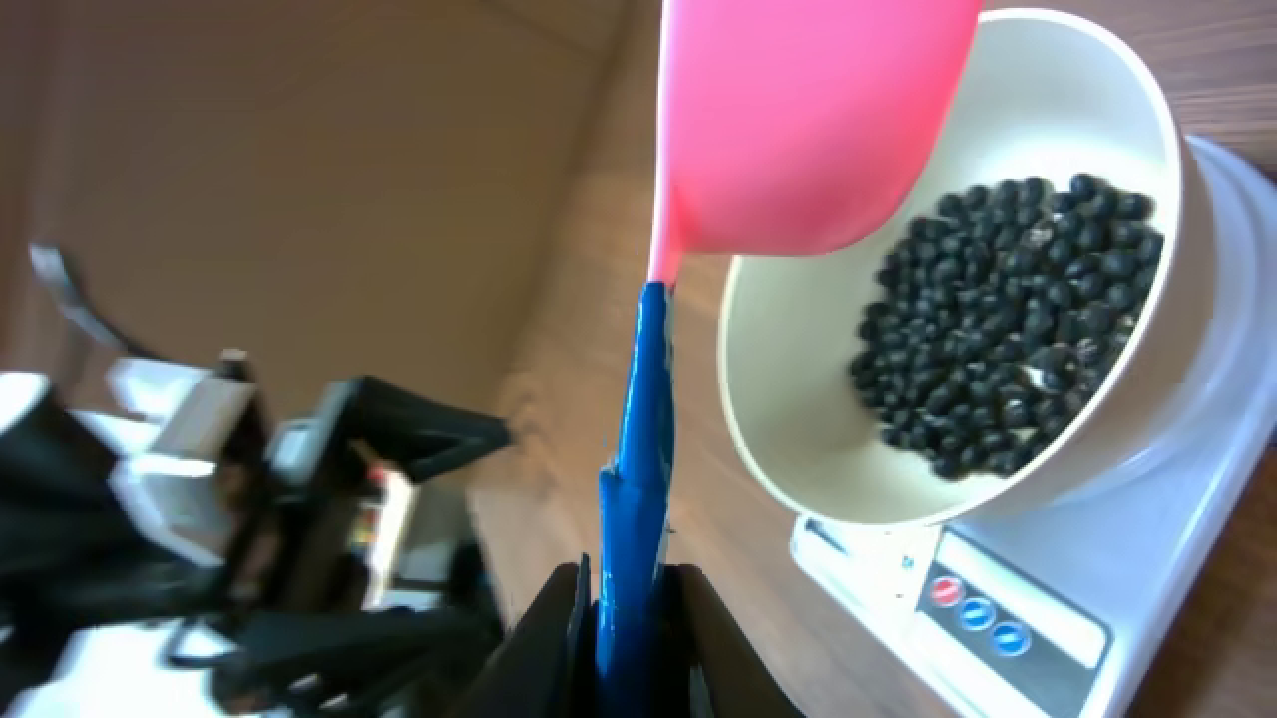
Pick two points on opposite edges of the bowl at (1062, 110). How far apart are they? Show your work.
Real size ≈ 14.5 cm
Edge pixels: (788, 505), (1174, 123)
Size in pixels = √((1174 − 788)² + (505 − 123)²) = 543 px
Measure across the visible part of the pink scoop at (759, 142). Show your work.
Real size ≈ 4.4 cm
Edge pixels: (659, 142), (932, 142)
Size in pixels = 932 − 659 = 273 px
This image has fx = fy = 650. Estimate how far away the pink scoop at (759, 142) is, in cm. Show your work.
Distance from the camera = focal length × real size / size in pixels = 650 × 4.4 / 273 = 10.5 cm
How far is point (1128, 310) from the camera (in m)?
0.198
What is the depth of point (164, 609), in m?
0.259
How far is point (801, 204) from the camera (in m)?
0.107
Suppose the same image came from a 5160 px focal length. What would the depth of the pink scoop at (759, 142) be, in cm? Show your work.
Distance from the camera = focal length × real size / size in pixels = 5160 × 4.4 / 273 = 83.2 cm
